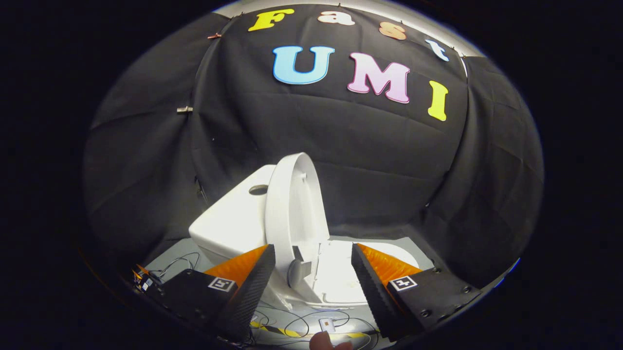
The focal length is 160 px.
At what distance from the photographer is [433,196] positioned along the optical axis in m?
0.987

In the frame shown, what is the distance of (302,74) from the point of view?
0.643 metres

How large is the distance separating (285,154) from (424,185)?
0.986 metres

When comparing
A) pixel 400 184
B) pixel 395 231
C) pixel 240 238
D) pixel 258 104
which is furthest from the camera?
pixel 395 231

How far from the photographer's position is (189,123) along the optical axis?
71.3 centimetres

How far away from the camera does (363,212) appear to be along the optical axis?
3.492ft

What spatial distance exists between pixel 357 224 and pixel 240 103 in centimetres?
124.8

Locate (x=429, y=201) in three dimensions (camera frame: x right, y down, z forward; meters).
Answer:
(0.921, 0.221, 1.017)

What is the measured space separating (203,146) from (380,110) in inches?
43.47

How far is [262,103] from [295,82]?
22.0cm

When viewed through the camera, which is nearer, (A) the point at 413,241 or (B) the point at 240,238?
(B) the point at 240,238

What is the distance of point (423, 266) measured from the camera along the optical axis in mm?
772

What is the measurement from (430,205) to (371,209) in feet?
1.889

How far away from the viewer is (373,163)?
2.877ft

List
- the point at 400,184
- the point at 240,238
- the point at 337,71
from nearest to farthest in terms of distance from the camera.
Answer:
the point at 240,238, the point at 337,71, the point at 400,184

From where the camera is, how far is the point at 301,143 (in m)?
0.835

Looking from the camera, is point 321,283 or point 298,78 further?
point 298,78

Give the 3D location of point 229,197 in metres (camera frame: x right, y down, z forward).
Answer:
(-0.176, 0.046, 0.285)

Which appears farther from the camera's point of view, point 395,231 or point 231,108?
point 395,231

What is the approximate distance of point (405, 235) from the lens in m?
1.146

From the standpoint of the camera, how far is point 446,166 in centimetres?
84.1

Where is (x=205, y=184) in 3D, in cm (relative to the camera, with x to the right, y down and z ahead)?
(-80.9, 5.5, 93.4)

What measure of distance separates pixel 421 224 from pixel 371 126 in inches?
42.93
